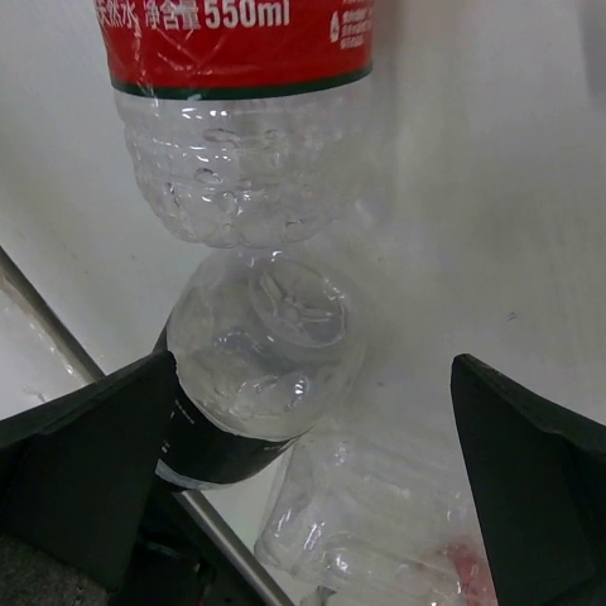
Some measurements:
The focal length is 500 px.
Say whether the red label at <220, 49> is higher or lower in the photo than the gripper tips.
higher
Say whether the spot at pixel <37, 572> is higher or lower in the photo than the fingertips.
lower
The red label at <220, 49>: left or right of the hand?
left
